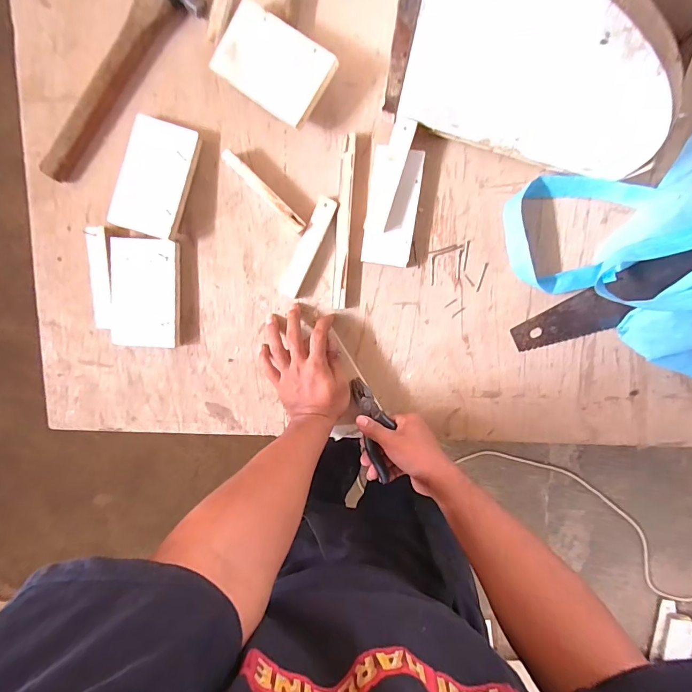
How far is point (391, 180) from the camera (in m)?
0.519
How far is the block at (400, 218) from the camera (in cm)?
54.3
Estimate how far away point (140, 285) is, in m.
0.557
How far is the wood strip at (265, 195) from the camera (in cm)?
54.7
